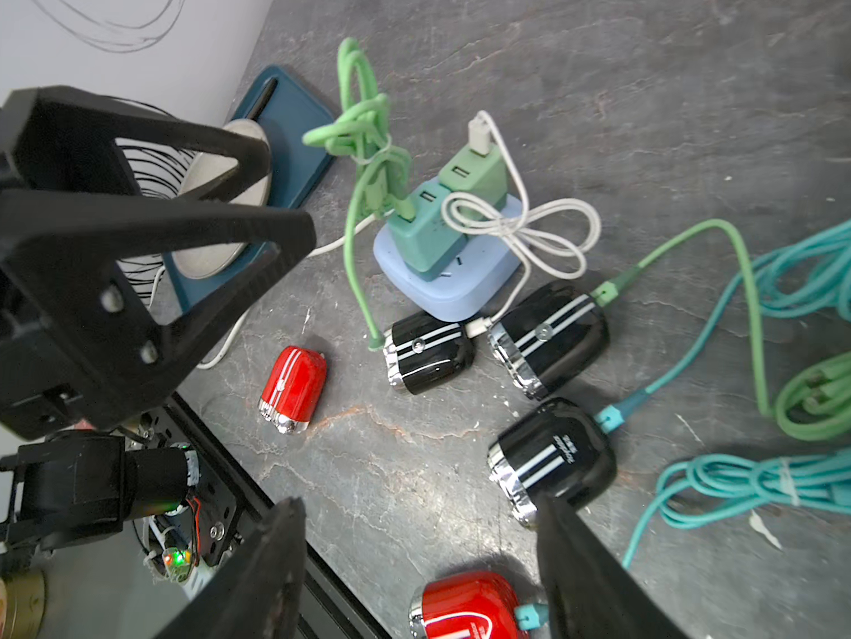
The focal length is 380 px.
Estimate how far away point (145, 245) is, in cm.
10.2
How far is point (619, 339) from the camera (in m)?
0.243
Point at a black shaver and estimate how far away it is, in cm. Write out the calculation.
Position in the image: (551, 461)
Opposite edges: (505, 493), (601, 428)
Span in the image = √((601 − 505)² + (493 − 428)²) = 116 px
Real span ≈ 6.7 cm
Distance = focal length × real span / span in the image = 380 × 6.7 / 116 = 21.9 cm
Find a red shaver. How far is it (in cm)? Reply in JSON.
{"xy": [467, 607], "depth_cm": 22.5}
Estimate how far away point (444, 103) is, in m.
0.358
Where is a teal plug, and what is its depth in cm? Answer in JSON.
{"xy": [531, 612], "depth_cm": 21.8}
